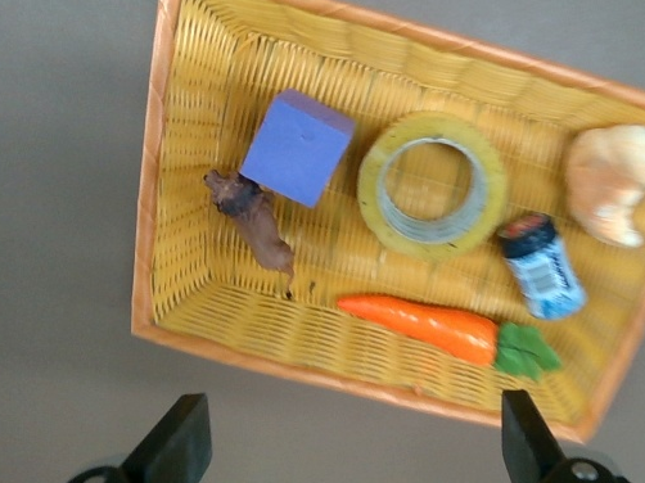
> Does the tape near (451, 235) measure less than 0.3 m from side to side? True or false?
true
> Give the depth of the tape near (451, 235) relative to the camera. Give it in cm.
39.4 cm
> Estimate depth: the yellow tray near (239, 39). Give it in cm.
38.3 cm
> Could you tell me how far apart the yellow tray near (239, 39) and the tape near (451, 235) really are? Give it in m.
0.225 m
